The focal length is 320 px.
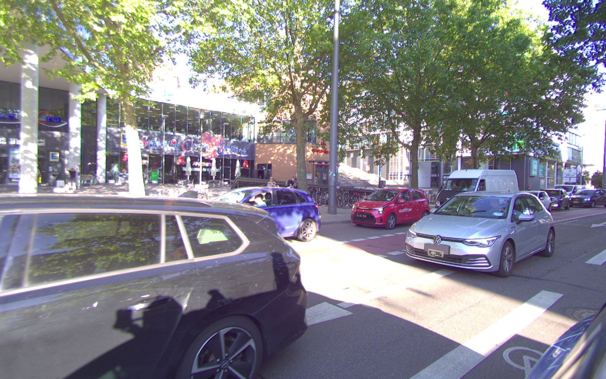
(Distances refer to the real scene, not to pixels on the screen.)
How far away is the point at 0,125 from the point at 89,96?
93.8ft

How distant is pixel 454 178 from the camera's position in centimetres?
1728

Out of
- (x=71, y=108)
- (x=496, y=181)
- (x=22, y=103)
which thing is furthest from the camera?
(x=71, y=108)

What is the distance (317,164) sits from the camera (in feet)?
171

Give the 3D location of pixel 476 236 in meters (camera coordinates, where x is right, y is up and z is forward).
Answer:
(2.86, -0.74, 5.33)

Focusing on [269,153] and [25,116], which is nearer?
[25,116]

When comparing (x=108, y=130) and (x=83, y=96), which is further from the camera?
(x=108, y=130)

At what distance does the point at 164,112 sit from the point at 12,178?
70.0 feet

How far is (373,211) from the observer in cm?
1151

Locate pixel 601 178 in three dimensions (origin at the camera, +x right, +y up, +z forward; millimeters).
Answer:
(50778, 1848, 54987)

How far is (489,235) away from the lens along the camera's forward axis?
17.7ft

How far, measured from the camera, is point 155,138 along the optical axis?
38332 millimetres

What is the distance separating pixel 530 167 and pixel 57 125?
63.8 meters

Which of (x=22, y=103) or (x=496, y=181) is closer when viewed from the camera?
(x=496, y=181)

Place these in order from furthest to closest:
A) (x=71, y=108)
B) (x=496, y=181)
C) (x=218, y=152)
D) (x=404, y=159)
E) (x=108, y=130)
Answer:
(x=404, y=159) → (x=218, y=152) → (x=108, y=130) → (x=71, y=108) → (x=496, y=181)

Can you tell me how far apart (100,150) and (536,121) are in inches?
1696

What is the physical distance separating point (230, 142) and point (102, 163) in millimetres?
15523

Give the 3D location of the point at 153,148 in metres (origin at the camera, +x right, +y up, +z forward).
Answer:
(-17.65, 4.63, 38.10)

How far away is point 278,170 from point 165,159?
14658 millimetres

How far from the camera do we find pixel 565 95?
26650mm

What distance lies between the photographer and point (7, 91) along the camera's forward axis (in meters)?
34.5

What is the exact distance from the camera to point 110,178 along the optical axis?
117 feet

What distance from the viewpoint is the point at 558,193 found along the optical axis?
24.5 m
